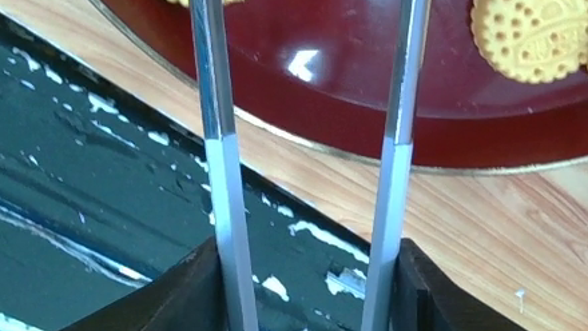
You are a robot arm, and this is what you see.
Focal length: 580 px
if the hand moves 10 cm straight ahead, does it still fall short of the loose cookies

No

Is the loose cookies to your left, gripper-wise?

No

How far must the end effector move forward until its tips are level with the tweezers, in cm? A rough figure will do.

About 1 cm

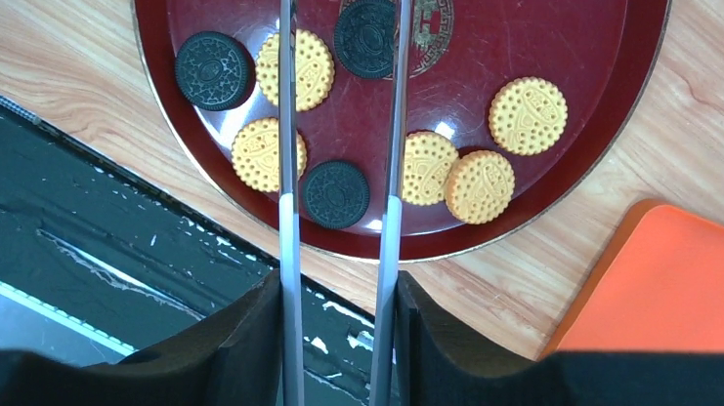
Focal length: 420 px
if the hand moves 10 cm straight ahead, does it still fall short of the black cookie at x=365, y=33

Yes

Is the black cookie at x=365, y=33 to your left, gripper-wise?

No

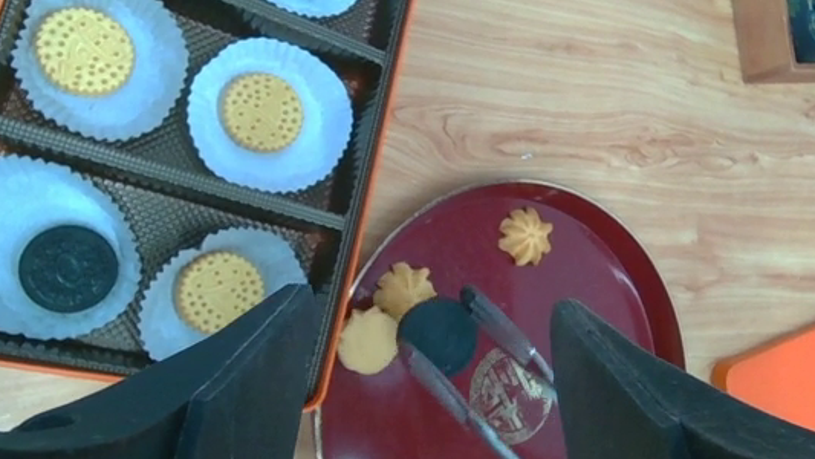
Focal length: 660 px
if the hand moves 30 cm straight ahead, does it still fall short of the dark red plate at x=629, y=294

No

Is the orange box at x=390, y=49 to your left, gripper-wise?

Yes

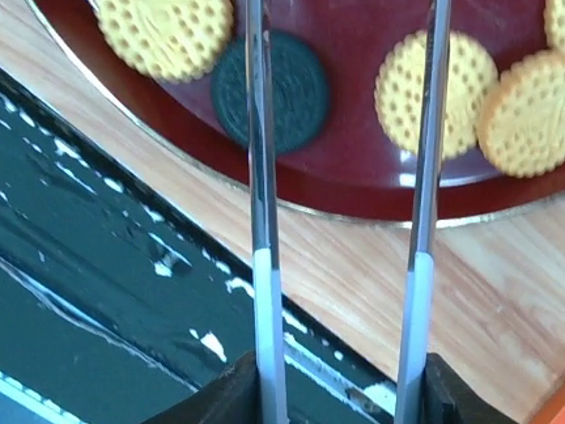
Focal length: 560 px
if the hand moves 9 cm straight ahead, does it still fall short of the golden cookie at x=464, y=87

Yes

Is the golden cookie at x=464, y=87 to your left, gripper-wise?

No

